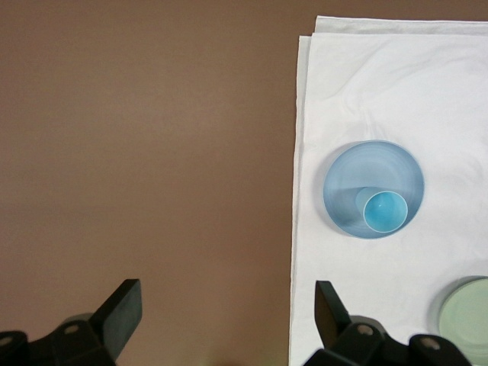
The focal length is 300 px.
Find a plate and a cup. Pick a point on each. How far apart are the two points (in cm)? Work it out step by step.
Plate: pixel (366, 161), depth ≈ 58.5 cm
Cup: pixel (382, 210), depth ≈ 55.6 cm
Difference in the image plane ≈ 9.8 cm
Depth difference = 58.5 − 55.6 = 2.9 cm
Straight-line distance = √(difference in the image plane² + depth difference²) = √(9.8² + 2.9²) = 10.2 cm
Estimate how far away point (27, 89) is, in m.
0.61
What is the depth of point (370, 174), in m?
0.59
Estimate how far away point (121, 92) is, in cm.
59.9
